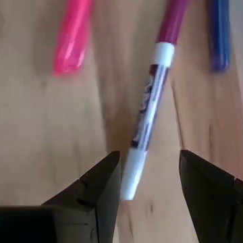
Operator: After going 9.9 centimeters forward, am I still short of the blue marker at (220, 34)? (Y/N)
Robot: N.
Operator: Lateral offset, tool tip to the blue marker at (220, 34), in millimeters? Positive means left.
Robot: -43
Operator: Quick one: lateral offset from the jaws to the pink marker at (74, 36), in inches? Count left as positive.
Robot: 1.7
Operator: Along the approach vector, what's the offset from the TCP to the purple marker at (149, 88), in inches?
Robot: 1.1
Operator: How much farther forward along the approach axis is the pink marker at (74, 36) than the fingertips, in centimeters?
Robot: 3.2
